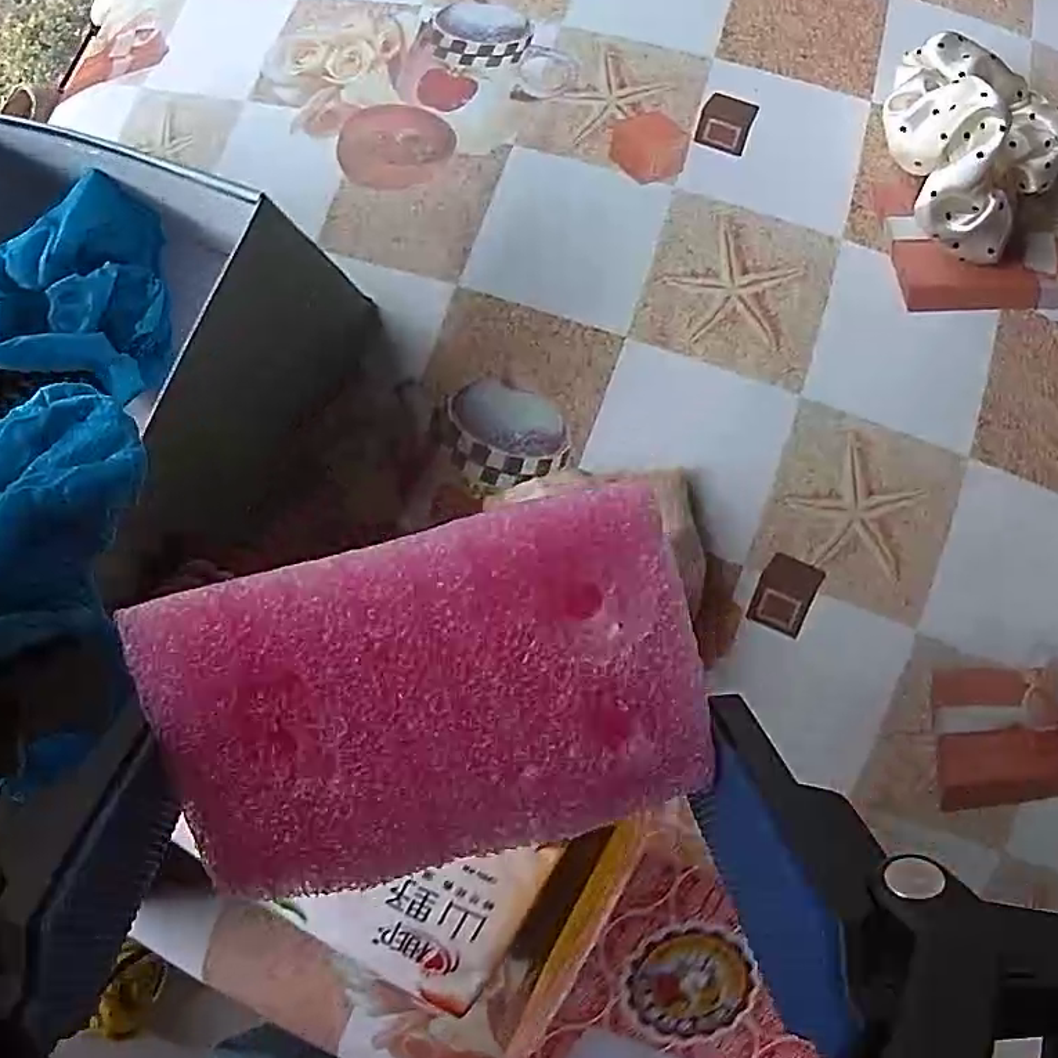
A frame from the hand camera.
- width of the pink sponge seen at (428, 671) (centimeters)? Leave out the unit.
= 4.1
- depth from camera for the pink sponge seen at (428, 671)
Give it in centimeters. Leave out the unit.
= 10.1
